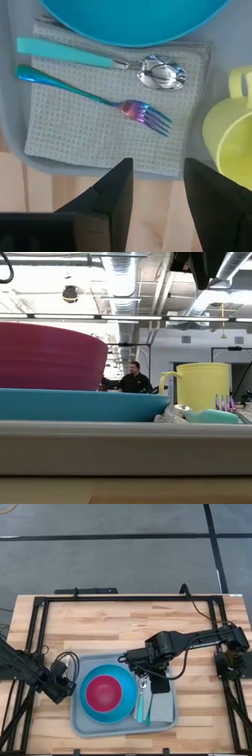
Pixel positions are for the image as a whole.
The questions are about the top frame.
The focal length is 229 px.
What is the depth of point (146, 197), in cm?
33.5
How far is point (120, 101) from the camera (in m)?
0.273
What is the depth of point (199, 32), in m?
0.260
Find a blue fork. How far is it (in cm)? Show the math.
Location: (94, 98)
Edges: (18, 65), (170, 125)
Span in pixels = √((170 - 18)² + (125 - 65)²) = 163 px
Real span ≈ 19.8 cm
Depth = focal length × real span / span in pixels = 229 × 19.8 / 163 = 27.8 cm
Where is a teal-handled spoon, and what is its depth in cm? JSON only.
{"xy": [102, 63], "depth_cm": 26.0}
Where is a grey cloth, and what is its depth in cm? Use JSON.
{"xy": [102, 133], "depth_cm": 28.4}
